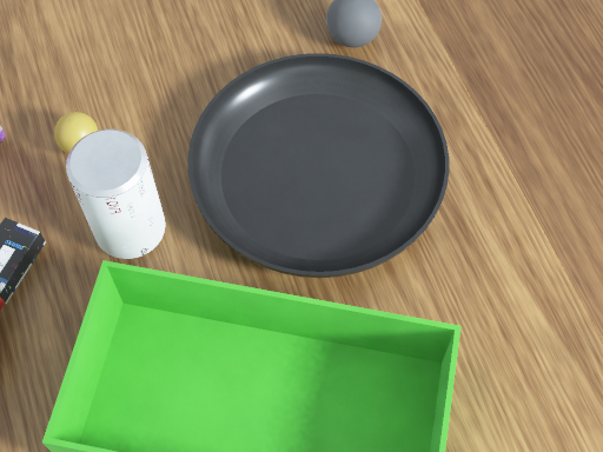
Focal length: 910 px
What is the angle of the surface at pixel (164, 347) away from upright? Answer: 90 degrees
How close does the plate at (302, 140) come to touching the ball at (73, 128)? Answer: 9 cm
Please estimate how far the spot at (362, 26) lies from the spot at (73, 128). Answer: 30 cm
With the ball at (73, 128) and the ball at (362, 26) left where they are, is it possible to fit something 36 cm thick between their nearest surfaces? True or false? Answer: false
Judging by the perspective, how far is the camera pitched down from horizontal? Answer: 62 degrees
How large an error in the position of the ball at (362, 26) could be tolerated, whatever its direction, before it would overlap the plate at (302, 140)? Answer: 2 cm
